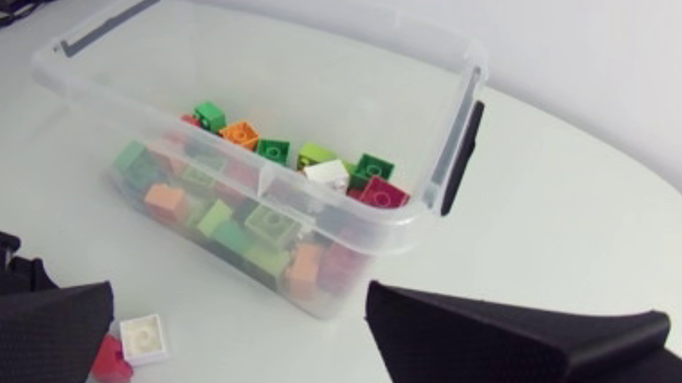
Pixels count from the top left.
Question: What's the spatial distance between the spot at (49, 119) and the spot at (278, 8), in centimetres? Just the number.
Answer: 34.3

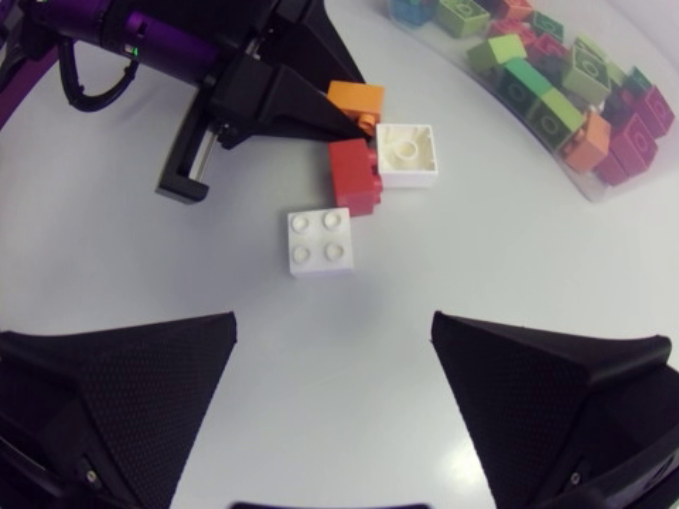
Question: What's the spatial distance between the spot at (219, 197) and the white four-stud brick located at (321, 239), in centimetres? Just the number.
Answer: 7.8

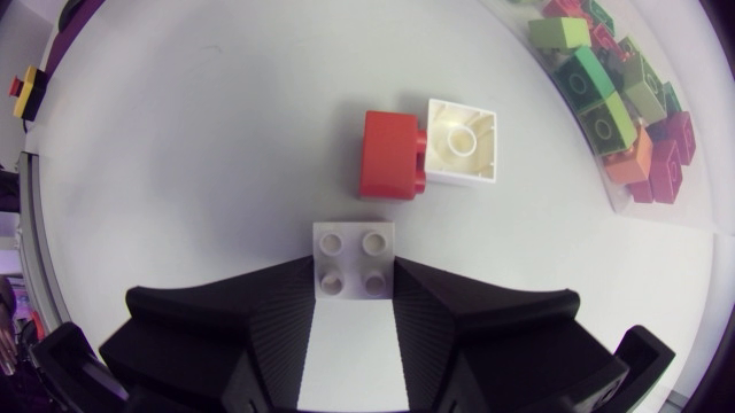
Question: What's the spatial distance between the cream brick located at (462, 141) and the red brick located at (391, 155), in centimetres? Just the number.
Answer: 3.3

